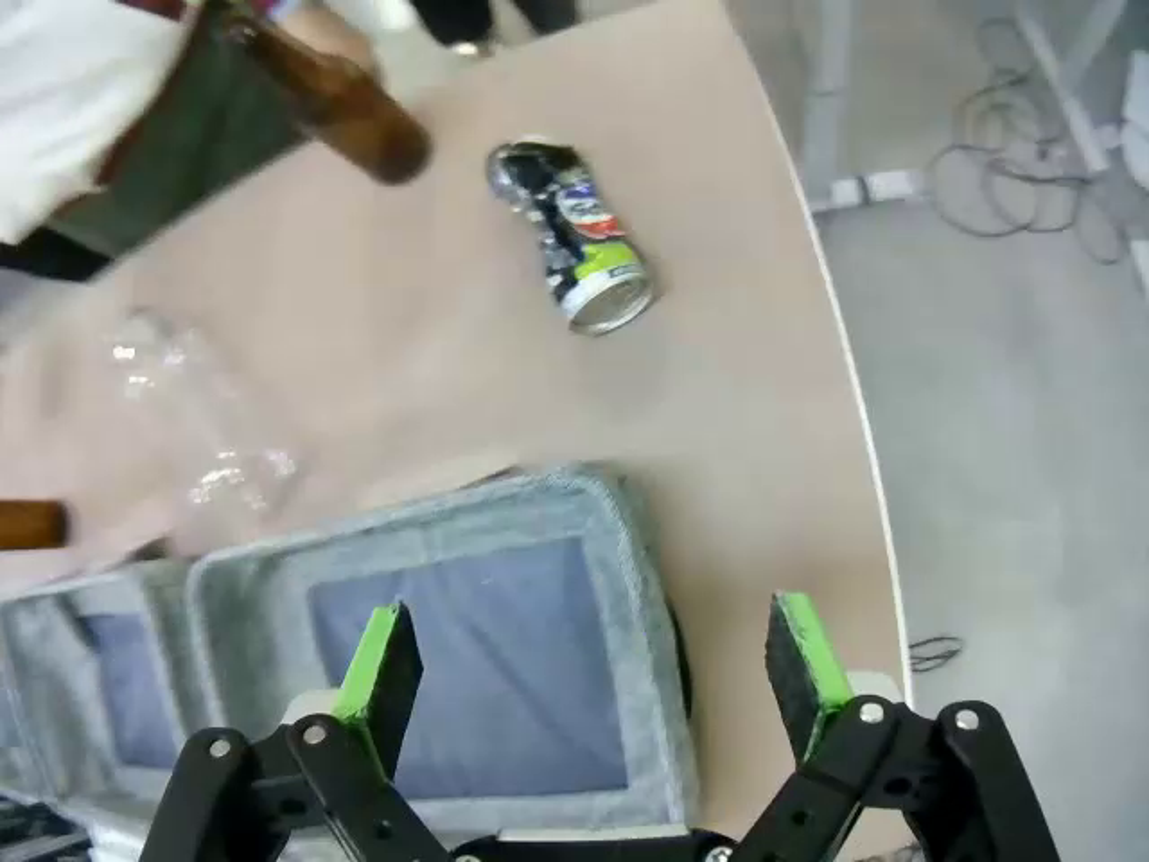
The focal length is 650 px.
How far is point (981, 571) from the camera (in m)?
1.034
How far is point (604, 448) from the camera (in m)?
0.388
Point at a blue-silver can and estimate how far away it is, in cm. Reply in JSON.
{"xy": [577, 232], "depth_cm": 35.9}
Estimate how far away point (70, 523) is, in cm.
53.9
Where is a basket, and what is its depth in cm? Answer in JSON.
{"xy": [629, 539], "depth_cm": 29.3}
